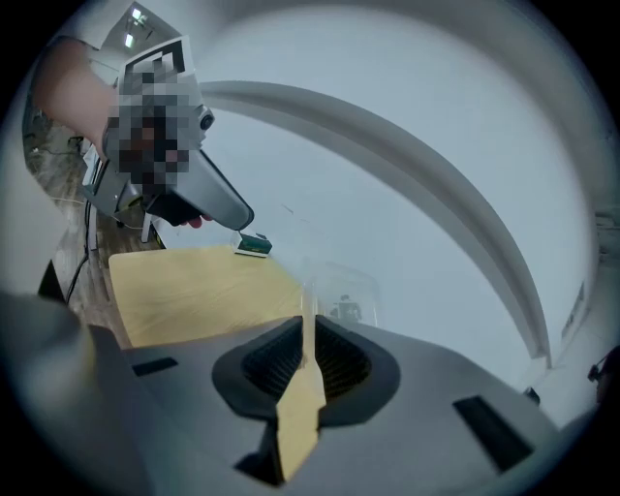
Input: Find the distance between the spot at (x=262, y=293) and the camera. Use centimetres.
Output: Roughly 46cm.
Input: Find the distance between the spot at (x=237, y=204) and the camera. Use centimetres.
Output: Roughly 11cm.
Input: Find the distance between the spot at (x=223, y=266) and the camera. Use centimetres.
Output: Roughly 45cm.
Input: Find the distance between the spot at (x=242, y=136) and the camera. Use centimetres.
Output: Roughly 71cm.
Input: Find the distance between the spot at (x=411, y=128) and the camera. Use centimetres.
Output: Roughly 37cm.
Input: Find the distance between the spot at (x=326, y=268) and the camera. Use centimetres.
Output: Roughly 65cm.
